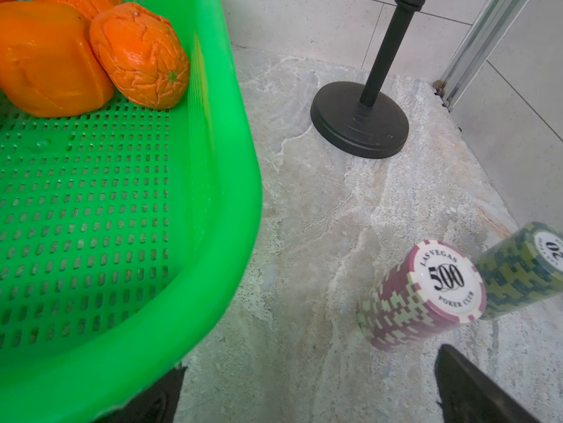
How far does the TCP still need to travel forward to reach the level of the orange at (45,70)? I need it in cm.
14.0 cm
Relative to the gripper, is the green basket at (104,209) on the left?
yes
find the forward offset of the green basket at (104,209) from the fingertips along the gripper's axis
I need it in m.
0.097 m
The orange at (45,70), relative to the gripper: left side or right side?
left
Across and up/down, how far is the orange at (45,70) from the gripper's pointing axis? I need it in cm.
left: 18.4 cm / up: 8.8 cm
